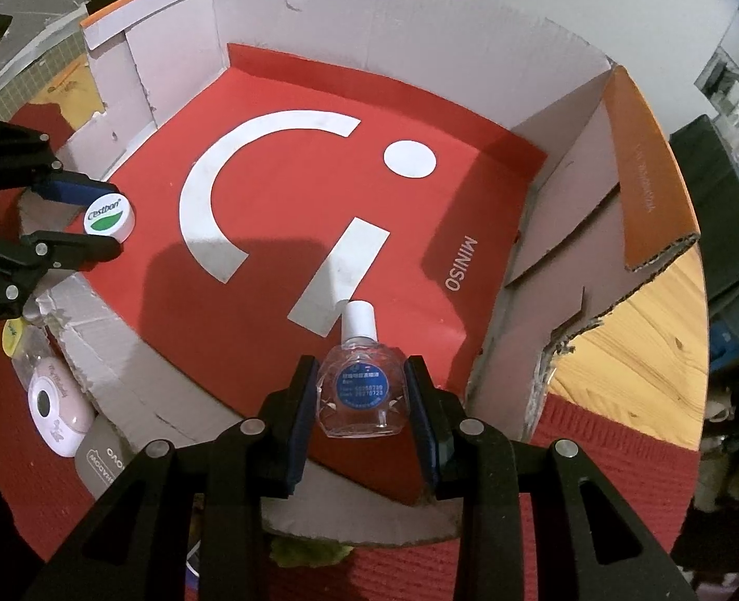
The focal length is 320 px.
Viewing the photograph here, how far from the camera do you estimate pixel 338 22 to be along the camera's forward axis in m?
0.147

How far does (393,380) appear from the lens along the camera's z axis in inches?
4.21

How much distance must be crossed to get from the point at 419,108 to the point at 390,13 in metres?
0.068

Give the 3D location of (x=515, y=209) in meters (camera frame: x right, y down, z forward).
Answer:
(0.090, -0.054, 0.176)

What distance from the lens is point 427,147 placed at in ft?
0.612

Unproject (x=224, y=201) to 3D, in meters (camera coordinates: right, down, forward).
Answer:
(-0.081, -0.055, 0.161)

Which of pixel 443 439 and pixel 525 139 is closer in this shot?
pixel 443 439

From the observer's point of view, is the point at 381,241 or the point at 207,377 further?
the point at 381,241

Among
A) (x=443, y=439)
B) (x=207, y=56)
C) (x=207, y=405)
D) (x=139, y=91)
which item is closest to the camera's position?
(x=443, y=439)

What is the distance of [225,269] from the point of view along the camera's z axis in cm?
14.6

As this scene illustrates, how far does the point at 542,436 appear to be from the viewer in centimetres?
13.6

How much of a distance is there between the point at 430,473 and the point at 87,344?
0.442ft

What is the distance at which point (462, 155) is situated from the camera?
7.31 inches

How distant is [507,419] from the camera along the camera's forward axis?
9.7cm

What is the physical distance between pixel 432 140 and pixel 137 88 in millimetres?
214

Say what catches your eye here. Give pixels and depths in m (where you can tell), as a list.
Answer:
- yellow-capped bottle (16, 342)
- white cap (110, 217): 0.130 m
- pink round case (55, 410)
- white smile logo (200, 186): 0.162 m
- small clear bottle (362, 395)

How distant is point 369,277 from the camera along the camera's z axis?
153 mm

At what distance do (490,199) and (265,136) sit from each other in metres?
0.148
